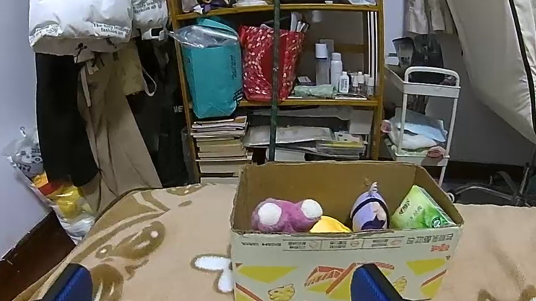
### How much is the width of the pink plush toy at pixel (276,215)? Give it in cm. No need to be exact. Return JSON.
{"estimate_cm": 3}

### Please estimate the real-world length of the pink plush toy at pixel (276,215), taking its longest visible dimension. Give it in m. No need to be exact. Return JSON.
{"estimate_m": 0.06}

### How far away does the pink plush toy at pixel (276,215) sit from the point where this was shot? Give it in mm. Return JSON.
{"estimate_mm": 270}

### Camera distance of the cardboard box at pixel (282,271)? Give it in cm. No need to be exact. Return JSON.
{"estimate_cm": 29}

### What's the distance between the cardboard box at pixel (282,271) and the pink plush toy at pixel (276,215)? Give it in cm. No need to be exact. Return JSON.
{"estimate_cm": 6}

